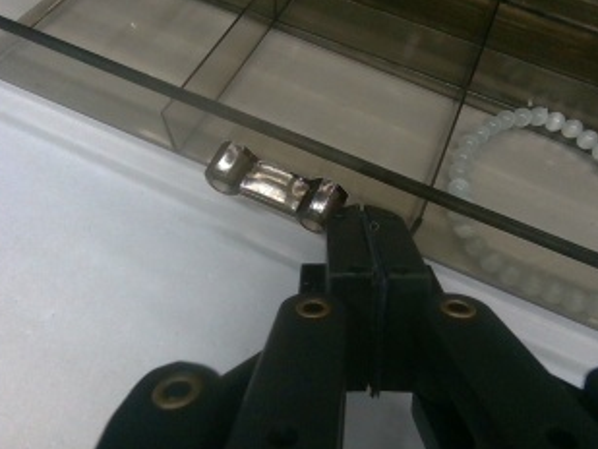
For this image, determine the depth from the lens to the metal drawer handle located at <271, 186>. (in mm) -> 93 millimetres
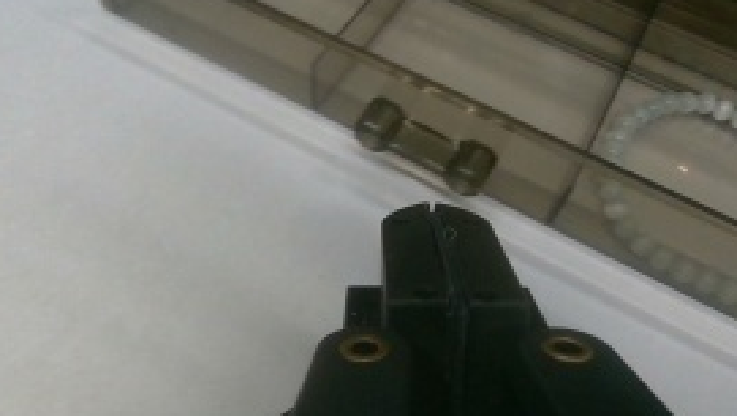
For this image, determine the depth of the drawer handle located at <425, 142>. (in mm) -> 147 millimetres
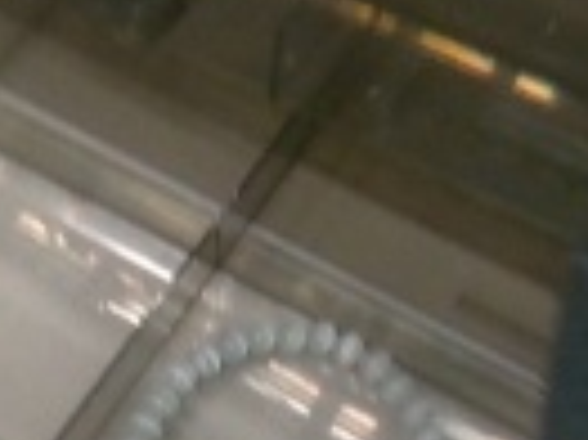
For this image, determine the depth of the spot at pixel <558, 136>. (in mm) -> 152 millimetres
